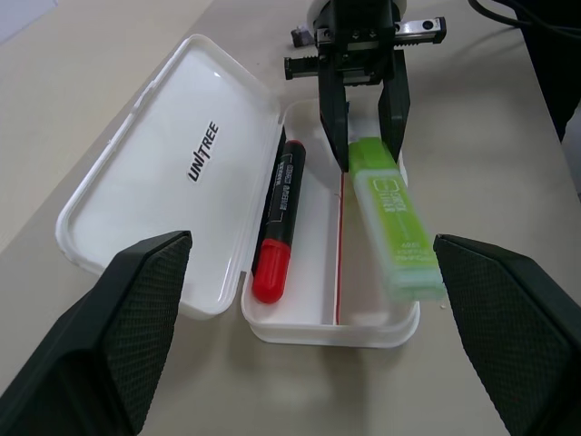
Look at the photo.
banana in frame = NO.
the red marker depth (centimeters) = 22
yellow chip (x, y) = No yellow chip in view.
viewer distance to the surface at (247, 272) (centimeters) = 20
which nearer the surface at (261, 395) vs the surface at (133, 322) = surface at (133, 322)
